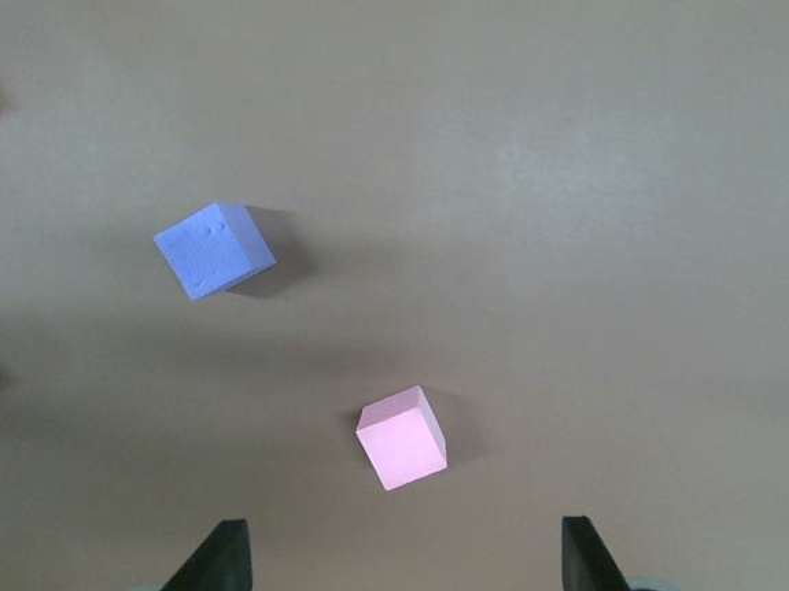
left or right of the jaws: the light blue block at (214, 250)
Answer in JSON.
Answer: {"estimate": "left"}
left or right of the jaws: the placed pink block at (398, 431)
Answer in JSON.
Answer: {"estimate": "left"}
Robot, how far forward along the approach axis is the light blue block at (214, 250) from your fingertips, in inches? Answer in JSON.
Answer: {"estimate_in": 10.6}
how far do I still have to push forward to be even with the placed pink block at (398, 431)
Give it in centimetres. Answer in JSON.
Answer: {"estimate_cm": 28.6}
